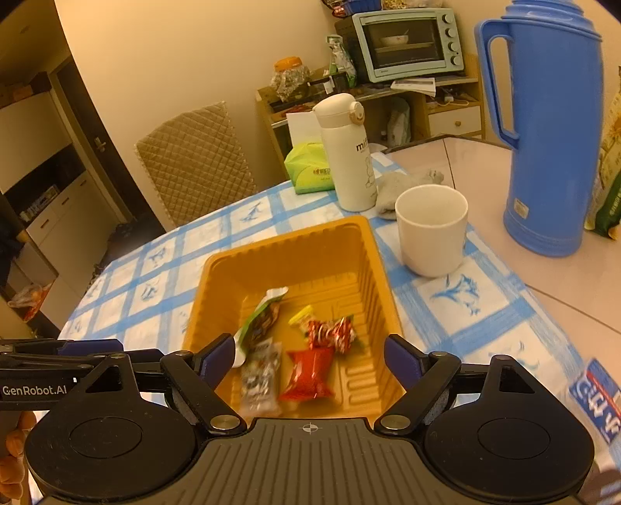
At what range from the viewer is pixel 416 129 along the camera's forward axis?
1.043 meters

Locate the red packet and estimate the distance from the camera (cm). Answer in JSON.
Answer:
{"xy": [309, 375], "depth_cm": 25.1}

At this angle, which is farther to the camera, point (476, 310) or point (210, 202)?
point (210, 202)

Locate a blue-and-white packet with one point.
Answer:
[598, 400]

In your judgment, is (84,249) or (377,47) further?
(84,249)

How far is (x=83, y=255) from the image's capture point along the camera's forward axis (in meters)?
2.050

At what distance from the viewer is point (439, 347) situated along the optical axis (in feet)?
0.862

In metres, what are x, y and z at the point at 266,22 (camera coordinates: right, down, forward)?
(-0.190, -1.067, 0.911)

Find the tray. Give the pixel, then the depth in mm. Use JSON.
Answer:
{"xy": [287, 237], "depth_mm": 354}

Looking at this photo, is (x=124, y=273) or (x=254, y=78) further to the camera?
(x=254, y=78)

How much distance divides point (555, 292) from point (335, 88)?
1.011 metres

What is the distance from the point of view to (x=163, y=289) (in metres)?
0.473

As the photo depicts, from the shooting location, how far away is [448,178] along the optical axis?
471mm

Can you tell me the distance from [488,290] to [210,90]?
4.278ft

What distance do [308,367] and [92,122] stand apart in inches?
133.50

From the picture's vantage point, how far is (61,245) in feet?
5.830

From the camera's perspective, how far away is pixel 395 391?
0.202 meters

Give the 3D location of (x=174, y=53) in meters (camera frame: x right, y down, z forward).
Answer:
(-0.597, -0.950, 0.915)

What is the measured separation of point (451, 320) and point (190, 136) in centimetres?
114.6

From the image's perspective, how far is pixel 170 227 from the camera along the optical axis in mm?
1454
